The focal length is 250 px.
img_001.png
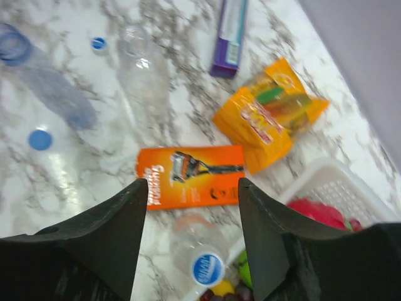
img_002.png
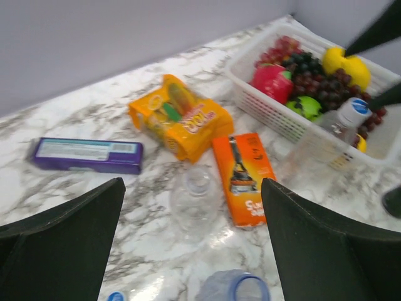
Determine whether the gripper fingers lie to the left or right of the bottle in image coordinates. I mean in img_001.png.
right
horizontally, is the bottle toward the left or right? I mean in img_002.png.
right
